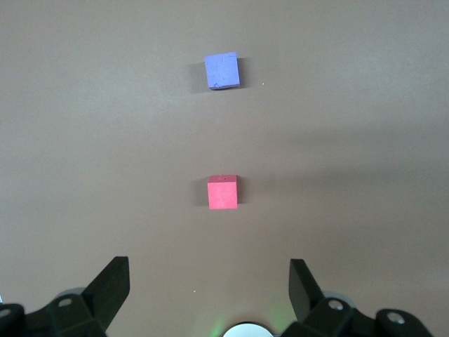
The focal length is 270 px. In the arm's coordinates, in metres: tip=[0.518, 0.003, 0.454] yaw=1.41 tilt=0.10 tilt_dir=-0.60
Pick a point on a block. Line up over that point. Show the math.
Block: at (222, 68)
Going straight down, the gripper lands at: (231, 161)
Offset right in the image ≈ -0.012 m
Offset up in the image ≈ 0.190 m
Image right, in the arm's axes = (cos(yaw), sin(yaw)) = (cos(1.41), sin(1.41)) = (0.160, 0.987)
Image up, in the arm's axes = (-sin(yaw), cos(yaw)) = (-0.987, 0.160)
Move = offset right × image right + offset up × image up = -0.012 × (0.160, 0.987) + 0.190 × (-0.987, 0.160) = (-0.189, 0.019) m
New position = tip + move = (0.518, 0.003) + (-0.189, 0.019) = (0.329, 0.022) m
Length of the move = √((-0.189)² + 0.019²) = 0.190 m
Already lined up (within 0.02 m)? 0.190 ≥ 0.02, so no
